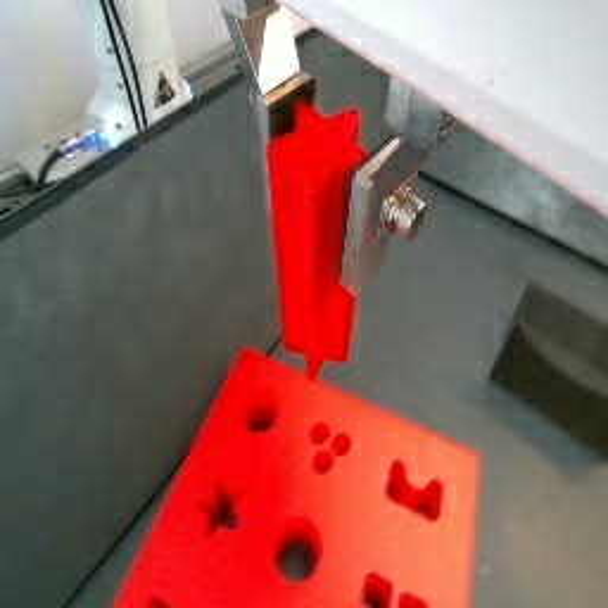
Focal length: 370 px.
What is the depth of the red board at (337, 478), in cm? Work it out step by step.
Actual span ≈ 24.7 cm
Edges: (179, 478), (476, 478)
Span in the image = 476 − 179 = 297 px
Depth = focal length × actual span / span in the image = 370 × 24.7 / 297 = 30.8 cm
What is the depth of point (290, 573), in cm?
30.6
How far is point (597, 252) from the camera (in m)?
0.50
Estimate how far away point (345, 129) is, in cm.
13.0
